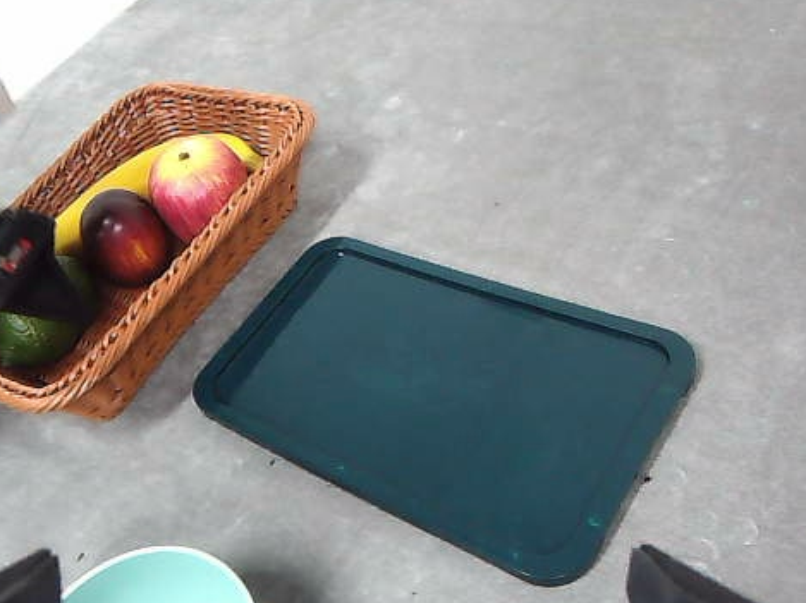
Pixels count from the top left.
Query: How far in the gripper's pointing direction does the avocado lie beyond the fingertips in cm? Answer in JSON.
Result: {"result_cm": 37.9}
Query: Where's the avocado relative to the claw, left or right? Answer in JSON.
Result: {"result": "left"}
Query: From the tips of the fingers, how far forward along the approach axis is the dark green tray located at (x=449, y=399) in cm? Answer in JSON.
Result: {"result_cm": 30.5}
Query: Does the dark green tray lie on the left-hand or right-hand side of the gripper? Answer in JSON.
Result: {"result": "right"}
